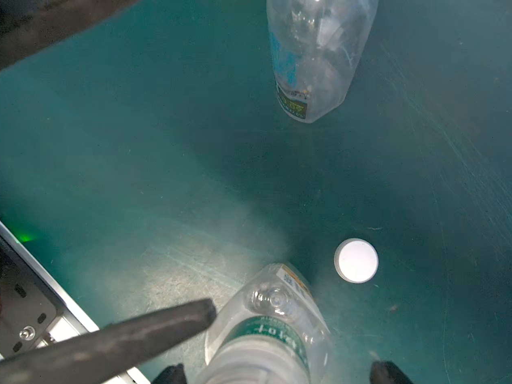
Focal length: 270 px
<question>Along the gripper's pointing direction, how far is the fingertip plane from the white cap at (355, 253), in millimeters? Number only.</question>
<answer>166</answer>
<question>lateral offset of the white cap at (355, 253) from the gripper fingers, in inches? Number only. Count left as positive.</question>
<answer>-3.1</answer>
